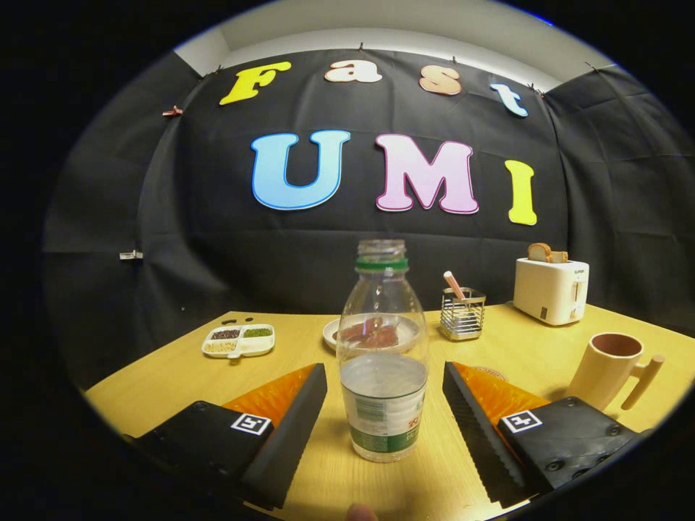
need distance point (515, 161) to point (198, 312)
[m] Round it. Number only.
1.35

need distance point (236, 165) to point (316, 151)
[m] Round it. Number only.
0.26

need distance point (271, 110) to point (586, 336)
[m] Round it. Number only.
1.17

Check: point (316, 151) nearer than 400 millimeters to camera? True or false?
False

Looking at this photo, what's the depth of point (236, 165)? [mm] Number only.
643

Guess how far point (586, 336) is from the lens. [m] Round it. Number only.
0.27

